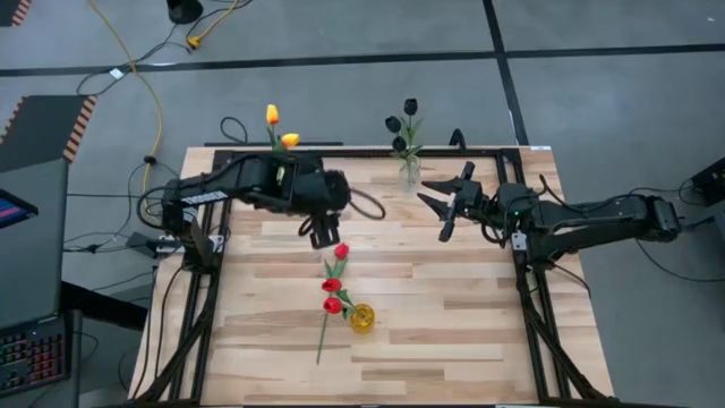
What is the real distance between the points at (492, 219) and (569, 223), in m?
0.154
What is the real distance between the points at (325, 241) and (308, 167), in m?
0.147
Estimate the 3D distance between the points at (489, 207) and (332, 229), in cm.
33.4
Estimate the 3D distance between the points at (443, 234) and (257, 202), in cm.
38.4
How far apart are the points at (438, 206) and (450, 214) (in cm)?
3.1
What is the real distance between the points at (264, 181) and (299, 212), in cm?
11.5
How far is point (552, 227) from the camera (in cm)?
72.9
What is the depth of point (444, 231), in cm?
74.0
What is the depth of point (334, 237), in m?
0.668
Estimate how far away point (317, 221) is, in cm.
68.4
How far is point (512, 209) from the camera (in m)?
0.679
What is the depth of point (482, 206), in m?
0.754
